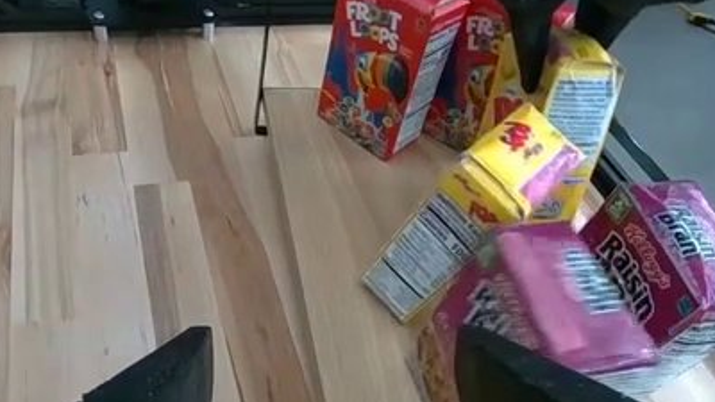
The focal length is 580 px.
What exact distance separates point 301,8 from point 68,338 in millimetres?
451

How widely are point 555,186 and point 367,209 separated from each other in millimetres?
155

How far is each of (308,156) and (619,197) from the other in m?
0.220

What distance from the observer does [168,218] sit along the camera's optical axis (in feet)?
1.399

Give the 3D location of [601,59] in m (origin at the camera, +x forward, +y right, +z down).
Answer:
(0.320, 0.123, -0.071)

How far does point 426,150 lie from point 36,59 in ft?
1.200

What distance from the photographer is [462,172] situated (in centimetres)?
27.1

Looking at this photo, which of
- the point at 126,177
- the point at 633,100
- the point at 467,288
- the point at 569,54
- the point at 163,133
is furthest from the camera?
the point at 633,100

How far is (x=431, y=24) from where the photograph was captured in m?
0.376

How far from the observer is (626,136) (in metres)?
2.271

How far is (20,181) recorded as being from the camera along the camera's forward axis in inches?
16.44

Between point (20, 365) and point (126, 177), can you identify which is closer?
point (20, 365)

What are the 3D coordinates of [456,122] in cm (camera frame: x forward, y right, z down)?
(46.4, 7.4, -5.9)

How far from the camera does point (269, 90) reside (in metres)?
0.489

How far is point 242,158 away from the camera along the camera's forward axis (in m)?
0.489

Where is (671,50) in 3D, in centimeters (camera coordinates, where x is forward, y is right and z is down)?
(281.3, 137.5, -65.7)

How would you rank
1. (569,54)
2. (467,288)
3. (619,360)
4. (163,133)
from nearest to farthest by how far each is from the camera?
(619,360) < (467,288) < (569,54) < (163,133)

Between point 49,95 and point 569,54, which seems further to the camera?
point 49,95

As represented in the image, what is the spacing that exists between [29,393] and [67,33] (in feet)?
1.255

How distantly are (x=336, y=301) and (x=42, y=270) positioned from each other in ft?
0.665

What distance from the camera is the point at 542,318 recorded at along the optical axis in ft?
0.739

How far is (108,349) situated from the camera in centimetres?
34.4
